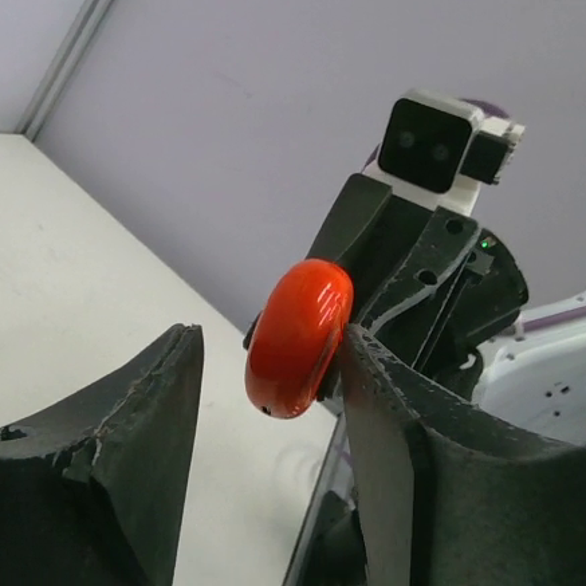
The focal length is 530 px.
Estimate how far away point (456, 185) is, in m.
0.263
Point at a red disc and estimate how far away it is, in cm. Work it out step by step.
Pixel: (302, 321)
Opposite edges: (264, 411), (328, 262)
Apparent span = sqrt((328 - 264)**2 + (411 - 262)**2) = 162 px
Real span ~ 4.7 cm
Distance = focal length * real span / apparent span = 530 * 4.7 / 162 = 15.4 cm
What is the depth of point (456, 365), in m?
0.340
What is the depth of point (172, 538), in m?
0.114
